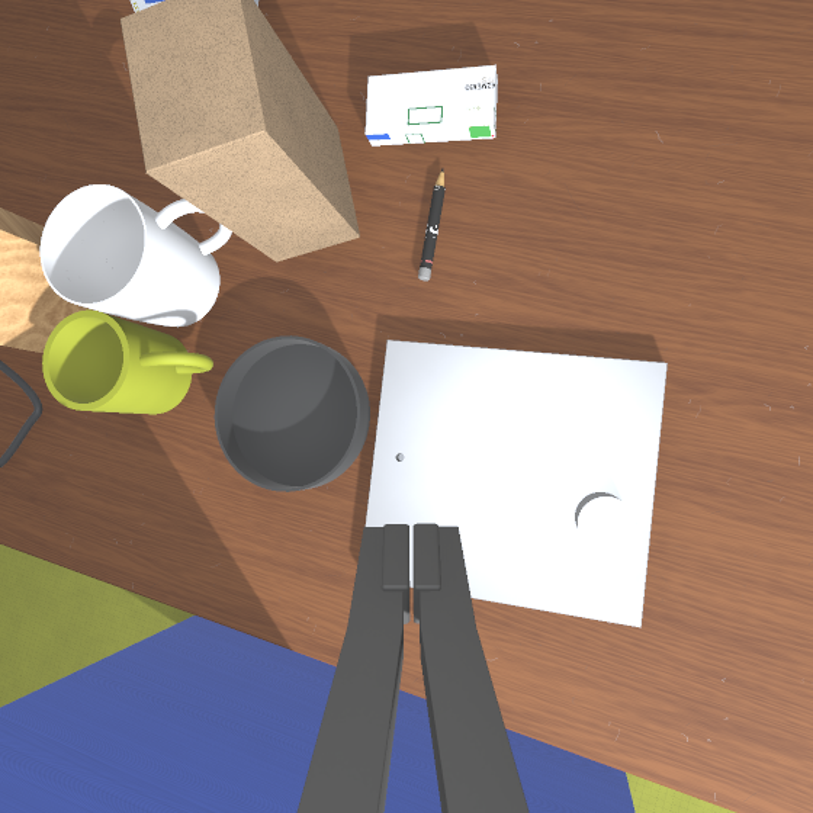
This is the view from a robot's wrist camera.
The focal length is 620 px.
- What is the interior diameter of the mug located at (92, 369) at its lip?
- 0.06 m
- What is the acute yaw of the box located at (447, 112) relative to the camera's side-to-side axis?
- 3 deg
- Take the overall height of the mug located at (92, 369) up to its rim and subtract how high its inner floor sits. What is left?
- 0.08 m
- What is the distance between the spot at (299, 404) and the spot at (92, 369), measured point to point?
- 0.17 m
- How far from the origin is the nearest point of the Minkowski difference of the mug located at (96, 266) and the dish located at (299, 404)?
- 0.06 m
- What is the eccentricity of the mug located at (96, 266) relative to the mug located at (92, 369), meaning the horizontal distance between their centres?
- 0.08 m
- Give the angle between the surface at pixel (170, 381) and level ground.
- 89 deg
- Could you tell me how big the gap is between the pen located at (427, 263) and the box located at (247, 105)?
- 0.05 m
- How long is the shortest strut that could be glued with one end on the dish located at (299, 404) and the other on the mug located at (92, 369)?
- 0.01 m
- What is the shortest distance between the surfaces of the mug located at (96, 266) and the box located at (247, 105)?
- 0.01 m
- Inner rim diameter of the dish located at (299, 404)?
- 0.11 m
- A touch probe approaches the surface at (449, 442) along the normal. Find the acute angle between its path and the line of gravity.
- 0 deg
